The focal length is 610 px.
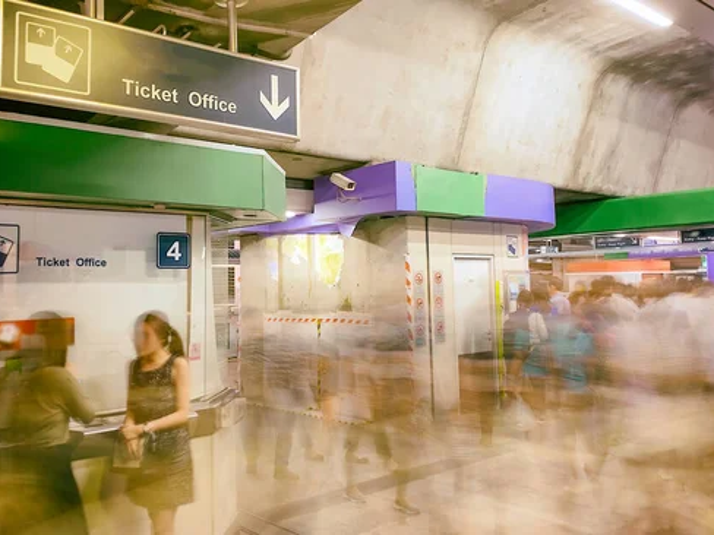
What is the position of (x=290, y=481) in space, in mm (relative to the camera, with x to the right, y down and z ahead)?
(-662, 2138, 6117)

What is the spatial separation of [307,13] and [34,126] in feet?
6.64

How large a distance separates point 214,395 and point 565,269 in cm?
1557

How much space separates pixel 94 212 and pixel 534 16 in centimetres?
554

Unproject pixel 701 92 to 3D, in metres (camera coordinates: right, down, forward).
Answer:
(6.11, -3.10, 10.64)

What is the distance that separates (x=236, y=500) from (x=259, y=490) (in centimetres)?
48

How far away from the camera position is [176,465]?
3.89m

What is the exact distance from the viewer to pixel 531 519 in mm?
4748

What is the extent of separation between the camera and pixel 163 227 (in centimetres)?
521

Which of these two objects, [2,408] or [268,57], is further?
[268,57]

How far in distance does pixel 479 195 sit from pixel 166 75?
5.47 m

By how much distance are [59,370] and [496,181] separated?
6.37m

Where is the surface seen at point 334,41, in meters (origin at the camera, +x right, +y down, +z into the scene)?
(-0.23, -2.33, 6.30)

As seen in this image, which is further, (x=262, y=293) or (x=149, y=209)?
(x=262, y=293)

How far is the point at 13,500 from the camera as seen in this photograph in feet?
12.7

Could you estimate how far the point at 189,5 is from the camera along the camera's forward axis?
3893 millimetres

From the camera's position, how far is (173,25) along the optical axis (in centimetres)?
428

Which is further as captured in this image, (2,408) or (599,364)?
(599,364)

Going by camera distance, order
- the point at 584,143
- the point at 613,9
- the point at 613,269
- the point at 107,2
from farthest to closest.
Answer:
1. the point at 613,269
2. the point at 584,143
3. the point at 613,9
4. the point at 107,2

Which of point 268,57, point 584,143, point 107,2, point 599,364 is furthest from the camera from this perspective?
point 584,143

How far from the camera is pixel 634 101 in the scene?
10101mm

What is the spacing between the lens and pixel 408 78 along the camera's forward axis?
7082mm

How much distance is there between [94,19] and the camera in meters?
3.26
